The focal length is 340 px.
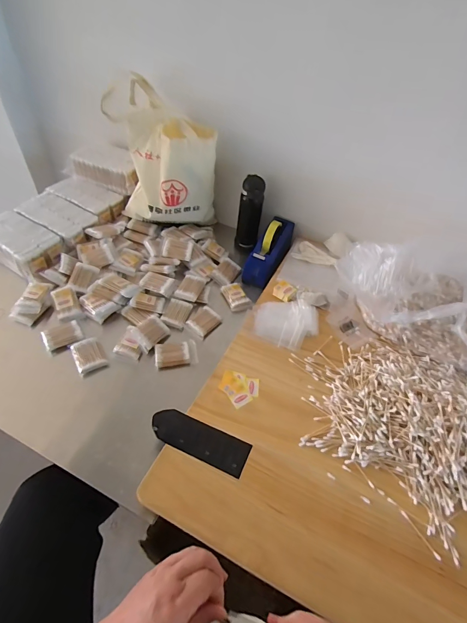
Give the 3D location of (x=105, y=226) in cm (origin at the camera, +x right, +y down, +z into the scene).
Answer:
(-35.8, -23.7, 94.6)

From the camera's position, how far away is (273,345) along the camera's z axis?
0.732 meters

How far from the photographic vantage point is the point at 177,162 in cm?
83.3

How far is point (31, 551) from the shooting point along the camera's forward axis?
517mm

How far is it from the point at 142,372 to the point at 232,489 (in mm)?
313

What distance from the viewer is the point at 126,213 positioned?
997mm

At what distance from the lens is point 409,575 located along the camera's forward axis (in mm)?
492

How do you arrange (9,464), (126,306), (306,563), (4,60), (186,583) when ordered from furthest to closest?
(4,60)
(9,464)
(126,306)
(306,563)
(186,583)

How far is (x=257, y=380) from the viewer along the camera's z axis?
67.6 centimetres

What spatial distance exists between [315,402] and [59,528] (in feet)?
1.593

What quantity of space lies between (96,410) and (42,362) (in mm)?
167

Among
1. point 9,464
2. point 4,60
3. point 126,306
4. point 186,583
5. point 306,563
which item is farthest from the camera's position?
point 4,60

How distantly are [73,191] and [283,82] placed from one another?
0.666 m

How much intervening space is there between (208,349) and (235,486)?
31.2cm

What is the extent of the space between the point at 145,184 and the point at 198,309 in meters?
0.371

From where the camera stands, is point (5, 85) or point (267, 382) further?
point (5, 85)

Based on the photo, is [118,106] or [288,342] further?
[118,106]

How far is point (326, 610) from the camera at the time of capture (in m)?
0.470

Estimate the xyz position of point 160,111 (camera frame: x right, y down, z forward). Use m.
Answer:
(-0.186, -0.509, 0.859)

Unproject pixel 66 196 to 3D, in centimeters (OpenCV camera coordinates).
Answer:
(-49.2, -33.9, 99.4)

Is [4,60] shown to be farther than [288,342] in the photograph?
Yes

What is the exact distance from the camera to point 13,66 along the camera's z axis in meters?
1.080

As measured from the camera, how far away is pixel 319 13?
742 mm
